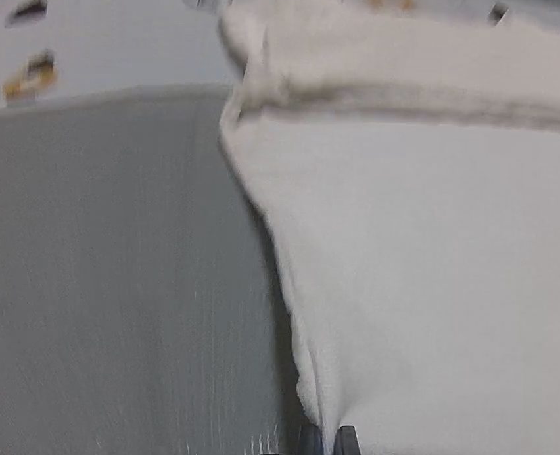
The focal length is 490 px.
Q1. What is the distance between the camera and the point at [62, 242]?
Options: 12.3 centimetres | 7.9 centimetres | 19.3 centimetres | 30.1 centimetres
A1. 30.1 centimetres

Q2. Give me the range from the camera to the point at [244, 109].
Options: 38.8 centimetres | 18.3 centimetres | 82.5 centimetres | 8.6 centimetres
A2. 38.8 centimetres

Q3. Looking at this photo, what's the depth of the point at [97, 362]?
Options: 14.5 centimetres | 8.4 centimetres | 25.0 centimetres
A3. 25.0 centimetres

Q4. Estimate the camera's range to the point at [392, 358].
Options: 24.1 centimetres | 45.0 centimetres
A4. 24.1 centimetres

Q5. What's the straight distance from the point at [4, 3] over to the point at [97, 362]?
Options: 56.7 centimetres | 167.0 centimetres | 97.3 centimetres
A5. 56.7 centimetres

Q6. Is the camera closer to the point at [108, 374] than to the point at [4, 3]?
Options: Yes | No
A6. Yes

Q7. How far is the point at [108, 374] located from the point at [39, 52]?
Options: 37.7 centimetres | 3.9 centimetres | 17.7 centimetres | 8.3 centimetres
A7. 37.7 centimetres

